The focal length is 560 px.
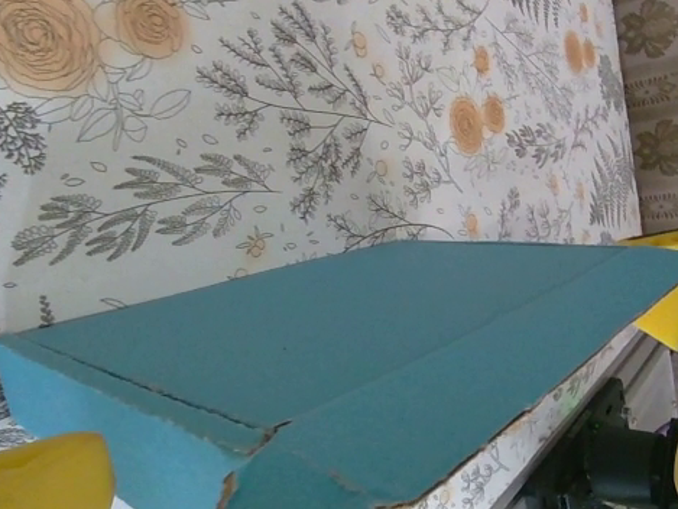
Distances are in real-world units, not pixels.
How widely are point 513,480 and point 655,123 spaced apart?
18.73 inches

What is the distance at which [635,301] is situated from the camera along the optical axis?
0.520 ft

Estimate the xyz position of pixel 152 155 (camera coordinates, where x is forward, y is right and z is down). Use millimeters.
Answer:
(218, -70, -38)

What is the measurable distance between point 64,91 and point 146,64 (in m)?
0.034

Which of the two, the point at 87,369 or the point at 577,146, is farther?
the point at 577,146

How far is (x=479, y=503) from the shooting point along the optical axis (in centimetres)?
36.8

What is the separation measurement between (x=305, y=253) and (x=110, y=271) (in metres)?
0.092

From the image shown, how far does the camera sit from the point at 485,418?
94mm

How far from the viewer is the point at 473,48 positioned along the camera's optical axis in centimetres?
38.3

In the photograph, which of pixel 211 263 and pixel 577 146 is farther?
pixel 577 146

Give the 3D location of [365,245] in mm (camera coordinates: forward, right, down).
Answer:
(299, 14, -5)

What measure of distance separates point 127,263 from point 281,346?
0.092 metres

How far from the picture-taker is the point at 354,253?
0.919 feet

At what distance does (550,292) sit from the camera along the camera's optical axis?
0.563 feet

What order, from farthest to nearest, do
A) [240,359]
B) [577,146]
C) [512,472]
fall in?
[577,146]
[512,472]
[240,359]

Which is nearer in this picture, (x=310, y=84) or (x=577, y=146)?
(x=310, y=84)

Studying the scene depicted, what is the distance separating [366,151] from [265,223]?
3.14 inches

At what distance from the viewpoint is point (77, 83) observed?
0.656 feet

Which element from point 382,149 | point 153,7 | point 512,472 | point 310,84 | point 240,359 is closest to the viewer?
point 240,359

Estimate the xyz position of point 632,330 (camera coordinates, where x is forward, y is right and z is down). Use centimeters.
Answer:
(59.5, 32.2, 8.3)

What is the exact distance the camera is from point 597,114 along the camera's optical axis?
548 mm

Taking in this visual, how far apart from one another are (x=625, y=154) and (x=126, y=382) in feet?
2.011

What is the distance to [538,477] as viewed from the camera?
1.379ft
